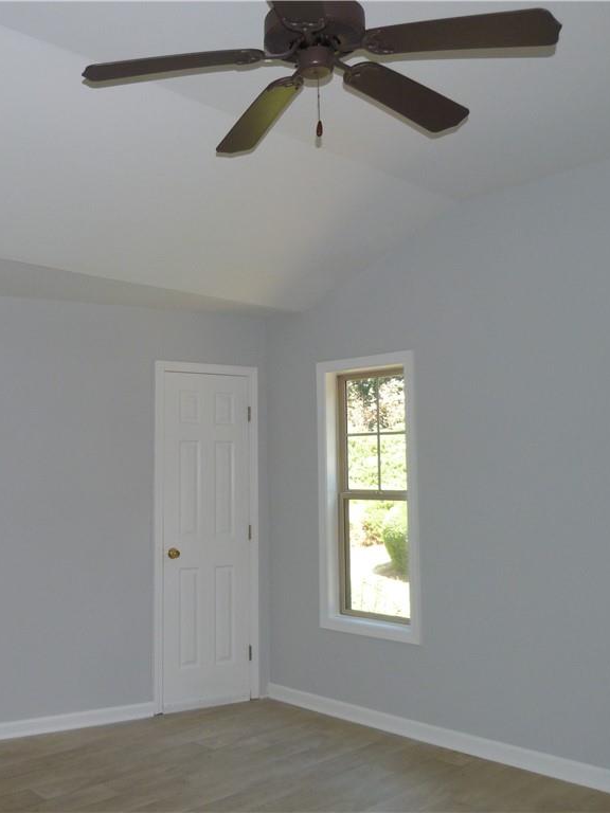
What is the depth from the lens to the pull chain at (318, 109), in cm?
227.9
